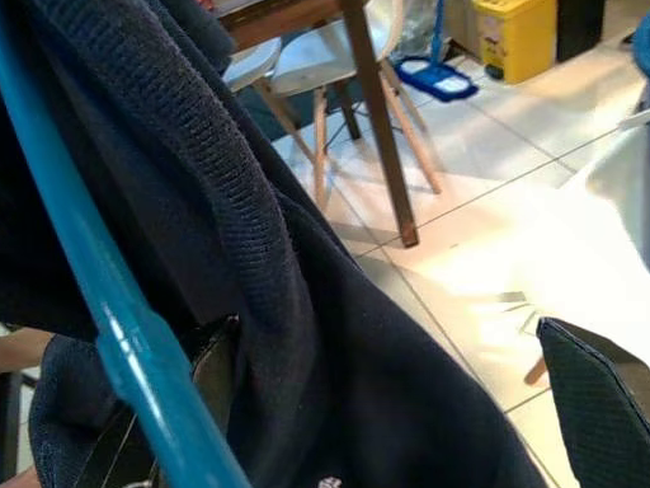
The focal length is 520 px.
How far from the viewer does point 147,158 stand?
9.1 cm

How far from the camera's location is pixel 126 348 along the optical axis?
0.215 feet

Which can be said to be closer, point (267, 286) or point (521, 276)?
point (267, 286)

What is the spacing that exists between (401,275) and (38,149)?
1038 mm

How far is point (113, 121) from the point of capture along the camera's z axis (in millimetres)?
88

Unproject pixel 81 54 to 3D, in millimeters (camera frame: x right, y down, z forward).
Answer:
(-35, -28, 76)

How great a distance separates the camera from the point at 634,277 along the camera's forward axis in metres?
0.64

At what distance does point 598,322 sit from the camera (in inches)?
23.57

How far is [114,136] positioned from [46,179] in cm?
1.9

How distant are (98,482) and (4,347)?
1019 mm

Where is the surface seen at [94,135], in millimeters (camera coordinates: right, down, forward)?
(-39, -18, 88)

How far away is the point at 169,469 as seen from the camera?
5.9 centimetres

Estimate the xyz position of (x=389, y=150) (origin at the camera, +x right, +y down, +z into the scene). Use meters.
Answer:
(0.126, -0.183, 1.010)

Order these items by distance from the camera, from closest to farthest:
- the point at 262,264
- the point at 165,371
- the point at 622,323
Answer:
1. the point at 165,371
2. the point at 262,264
3. the point at 622,323

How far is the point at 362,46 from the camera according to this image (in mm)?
941

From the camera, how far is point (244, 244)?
0.09 meters

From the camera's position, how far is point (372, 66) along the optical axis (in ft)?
3.13

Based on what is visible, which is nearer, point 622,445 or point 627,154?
point 622,445

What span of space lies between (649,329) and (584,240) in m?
0.15

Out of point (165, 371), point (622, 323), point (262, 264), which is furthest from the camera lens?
point (622, 323)

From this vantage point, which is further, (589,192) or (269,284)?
(589,192)

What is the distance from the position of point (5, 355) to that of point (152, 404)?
103.1cm

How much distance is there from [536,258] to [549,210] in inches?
4.05
